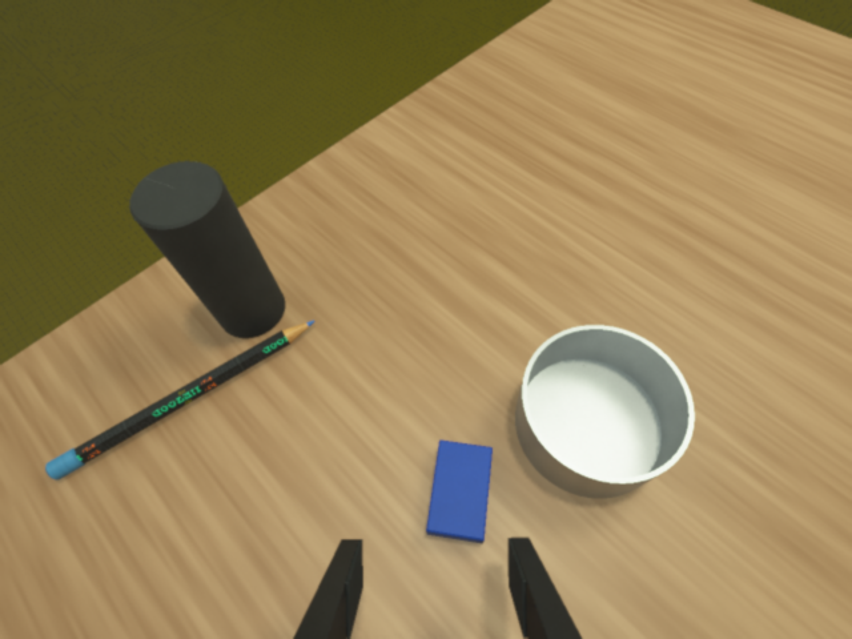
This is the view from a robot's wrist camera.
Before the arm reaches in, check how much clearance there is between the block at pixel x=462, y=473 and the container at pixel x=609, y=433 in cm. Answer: 1.3
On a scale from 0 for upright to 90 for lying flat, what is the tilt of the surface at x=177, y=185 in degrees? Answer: 90
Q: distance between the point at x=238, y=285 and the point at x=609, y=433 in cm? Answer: 16.6
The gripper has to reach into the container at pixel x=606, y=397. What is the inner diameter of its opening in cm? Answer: 5.9
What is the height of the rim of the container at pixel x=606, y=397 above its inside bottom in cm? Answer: 2.7
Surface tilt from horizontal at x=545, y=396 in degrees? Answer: 0
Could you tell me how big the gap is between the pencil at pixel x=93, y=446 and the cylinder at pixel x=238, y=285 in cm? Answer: 0.6
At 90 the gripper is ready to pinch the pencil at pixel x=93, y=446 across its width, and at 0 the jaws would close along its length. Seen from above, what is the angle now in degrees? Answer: 34
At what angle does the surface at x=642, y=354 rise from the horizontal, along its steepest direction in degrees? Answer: 90
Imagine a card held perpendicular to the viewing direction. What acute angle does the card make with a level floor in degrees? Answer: 30
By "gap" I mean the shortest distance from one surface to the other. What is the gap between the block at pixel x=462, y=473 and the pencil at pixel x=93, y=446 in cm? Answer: 8.4
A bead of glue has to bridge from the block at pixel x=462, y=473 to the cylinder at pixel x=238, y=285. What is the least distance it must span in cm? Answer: 9.9
